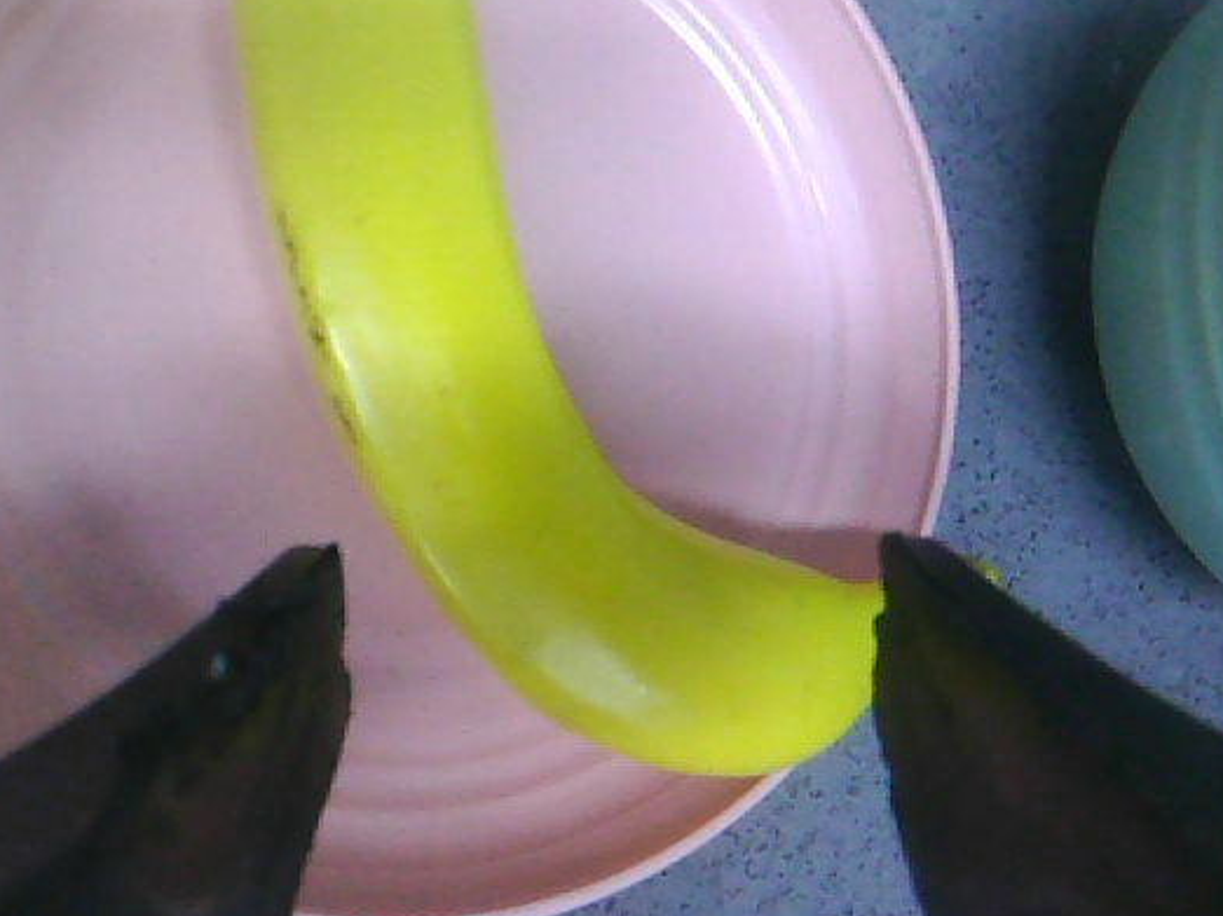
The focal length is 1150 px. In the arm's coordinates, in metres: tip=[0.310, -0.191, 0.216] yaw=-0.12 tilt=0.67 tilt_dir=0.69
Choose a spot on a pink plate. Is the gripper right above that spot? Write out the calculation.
Pink plate: at (99, 439)
Going straight down, the gripper lands at: (340, 590)
Gap right in the image ~ -0.038 m
Gap up in the image ~ 0.024 m
Image right, in the arm's axes = (cos(yaw), sin(yaw)) = (cos(-0.12), sin(-0.12)) = (0.993, -0.120)
Image up, in the arm's axes = (-sin(yaw), cos(yaw)) = (0.120, 0.993)
Move = gap right * image right + gap up * image up = -0.038 * (0.993, -0.120) + 0.024 * (0.120, 0.993) = (-0.035, 0.028) m
Target = tip + move = (0.310, -0.191) + (-0.035, 0.028) = (0.275, -0.163) m
Distance to move = sqrt((-0.035)**2 + 0.028**2) = 0.045 m
Lined up (within 0.02 m)? 0.045 >= 0.02, so no
